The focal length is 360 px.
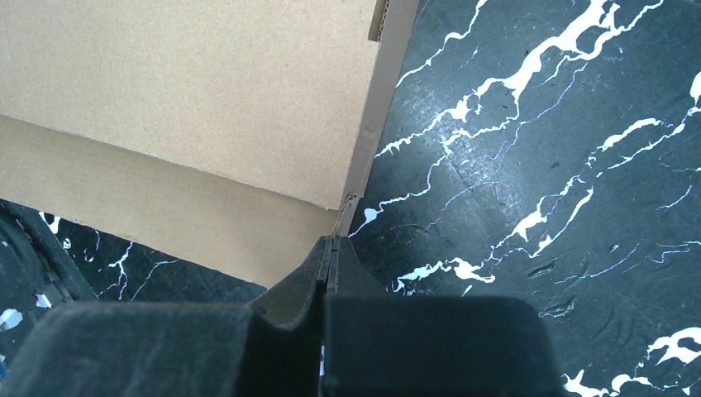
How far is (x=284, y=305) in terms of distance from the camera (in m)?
0.077

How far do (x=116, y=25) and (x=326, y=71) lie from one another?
0.256 ft

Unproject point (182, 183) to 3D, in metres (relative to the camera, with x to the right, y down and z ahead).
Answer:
(-0.089, -0.010, 0.187)

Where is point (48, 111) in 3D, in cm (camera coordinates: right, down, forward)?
(-11.9, -3.6, 13.9)

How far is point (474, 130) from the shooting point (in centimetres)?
17.8

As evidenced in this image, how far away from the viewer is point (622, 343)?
0.175 metres

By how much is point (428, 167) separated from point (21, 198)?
232mm

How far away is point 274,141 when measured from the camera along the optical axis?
0.403ft

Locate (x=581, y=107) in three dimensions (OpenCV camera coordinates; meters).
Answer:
(0.109, -0.045, 0.168)

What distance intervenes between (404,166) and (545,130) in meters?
0.069

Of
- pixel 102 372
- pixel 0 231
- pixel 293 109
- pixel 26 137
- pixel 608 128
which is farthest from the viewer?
pixel 0 231

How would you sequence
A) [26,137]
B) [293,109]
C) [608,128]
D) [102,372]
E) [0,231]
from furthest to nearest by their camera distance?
[0,231] → [26,137] → [608,128] → [293,109] → [102,372]

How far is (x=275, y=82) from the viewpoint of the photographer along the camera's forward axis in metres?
0.118

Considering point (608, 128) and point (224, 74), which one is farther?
point (608, 128)

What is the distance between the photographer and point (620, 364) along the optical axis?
17.6cm

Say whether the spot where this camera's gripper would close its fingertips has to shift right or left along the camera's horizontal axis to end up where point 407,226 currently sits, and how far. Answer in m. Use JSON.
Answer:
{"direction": "right", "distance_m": 0.037}

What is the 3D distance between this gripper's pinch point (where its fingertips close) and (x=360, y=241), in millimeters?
46

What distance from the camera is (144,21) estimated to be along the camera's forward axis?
12.3 centimetres

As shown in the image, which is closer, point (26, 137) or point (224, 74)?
point (224, 74)

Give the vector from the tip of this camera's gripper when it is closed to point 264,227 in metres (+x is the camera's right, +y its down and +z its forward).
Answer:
(-0.037, -0.005, 0.034)

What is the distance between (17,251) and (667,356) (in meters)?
0.389

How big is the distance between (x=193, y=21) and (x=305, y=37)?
4.0cm

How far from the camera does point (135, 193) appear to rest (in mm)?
191

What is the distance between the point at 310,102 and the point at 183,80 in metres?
0.047

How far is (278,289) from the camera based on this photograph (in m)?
0.088

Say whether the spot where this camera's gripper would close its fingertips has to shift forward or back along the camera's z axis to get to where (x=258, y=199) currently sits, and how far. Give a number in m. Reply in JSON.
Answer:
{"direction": "forward", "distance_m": 0.033}
